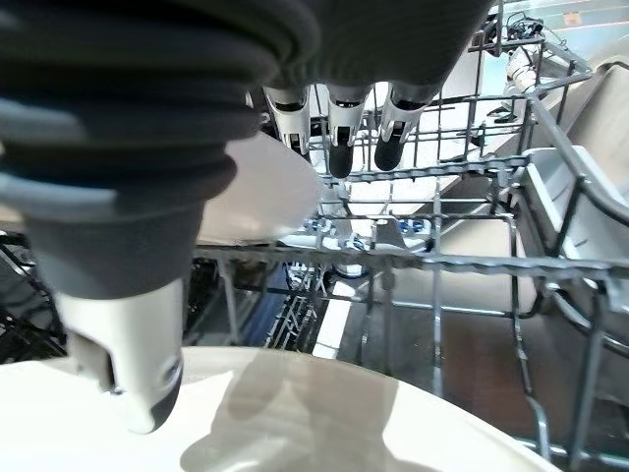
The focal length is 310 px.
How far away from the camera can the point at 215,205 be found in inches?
4.78

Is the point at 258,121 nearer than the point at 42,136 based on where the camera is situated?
No

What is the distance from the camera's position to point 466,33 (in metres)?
0.07

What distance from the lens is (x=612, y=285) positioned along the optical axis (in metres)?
0.12

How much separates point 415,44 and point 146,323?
0.09 m

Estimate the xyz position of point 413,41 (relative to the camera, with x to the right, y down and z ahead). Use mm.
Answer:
(27, -50, 74)

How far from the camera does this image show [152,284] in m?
0.06

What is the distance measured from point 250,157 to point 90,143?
8.3 centimetres

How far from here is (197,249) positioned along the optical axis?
162mm

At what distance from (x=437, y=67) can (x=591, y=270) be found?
0.09 m

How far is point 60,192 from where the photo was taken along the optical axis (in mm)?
45

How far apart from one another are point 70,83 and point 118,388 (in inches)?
2.70

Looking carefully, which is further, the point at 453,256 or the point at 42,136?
the point at 453,256

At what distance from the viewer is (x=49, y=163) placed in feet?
0.14

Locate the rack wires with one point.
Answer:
[472, 261]

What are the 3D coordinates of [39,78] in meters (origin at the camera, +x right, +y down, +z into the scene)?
(-0.032, -0.022, 0.038)

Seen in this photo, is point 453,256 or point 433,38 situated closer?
point 433,38

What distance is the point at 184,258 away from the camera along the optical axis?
0.217ft
